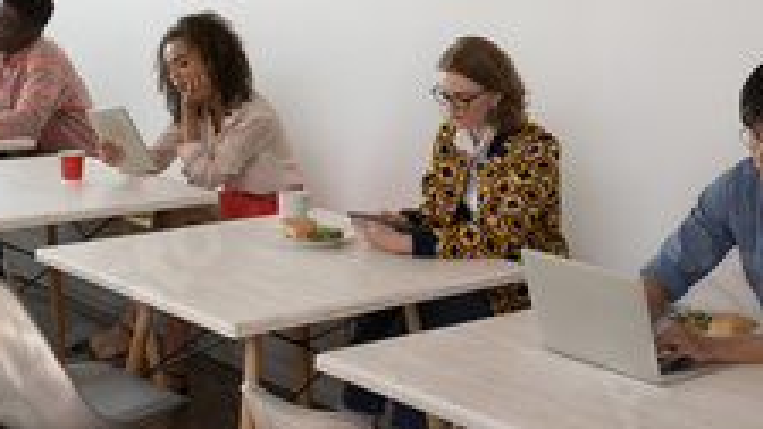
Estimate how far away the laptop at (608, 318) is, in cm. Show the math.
Endpoints: (523, 251), (674, 376)
Actual size ≈ 36.1 cm
Apparent size = sqrt((674 - 523)^2 + (376 - 251)^2) = 196 px
Focal length ≈ 1670 px
Depth = focal length * actual size / apparent size = 1670 * 36.1 / 196 = 307.6 cm
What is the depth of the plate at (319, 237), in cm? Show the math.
Endpoints: (277, 236), (353, 236)
Actual size ≈ 18.8 cm
Apparent size = 353 - 277 = 76 px
Depth = focal length * actual size / apparent size = 1670 * 18.8 / 76 = 413.1 cm
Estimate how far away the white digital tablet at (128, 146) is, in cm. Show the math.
Endpoints: (100, 108), (140, 176)
Actual size ≈ 24.2 cm
Apparent size = sqrt((140 - 100)^2 + (176 - 108)^2) = 79 px
Depth = focal length * actual size / apparent size = 1670 * 24.2 / 79 = 511.6 cm
